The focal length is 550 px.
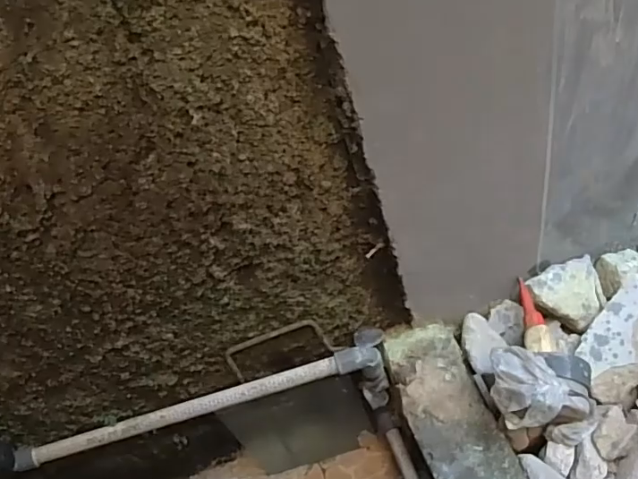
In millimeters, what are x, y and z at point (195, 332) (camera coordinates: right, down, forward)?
(-148, 104, 633)

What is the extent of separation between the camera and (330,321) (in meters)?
0.692

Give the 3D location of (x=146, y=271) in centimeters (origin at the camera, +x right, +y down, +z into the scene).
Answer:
(-17.8, 2.8, 54.3)

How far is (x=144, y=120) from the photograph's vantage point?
42.5 centimetres

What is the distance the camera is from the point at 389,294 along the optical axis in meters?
0.680

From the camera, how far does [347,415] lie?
0.840 m

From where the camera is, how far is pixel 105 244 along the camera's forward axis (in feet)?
1.639

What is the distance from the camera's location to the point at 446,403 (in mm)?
680

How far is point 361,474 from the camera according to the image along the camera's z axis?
851mm

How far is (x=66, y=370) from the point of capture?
23.62 inches

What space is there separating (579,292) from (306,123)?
1.555ft

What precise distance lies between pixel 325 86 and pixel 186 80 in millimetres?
118

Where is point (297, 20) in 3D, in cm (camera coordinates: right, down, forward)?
(-2.3, -16.9, 40.5)

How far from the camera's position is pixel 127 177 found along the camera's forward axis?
45.7 cm
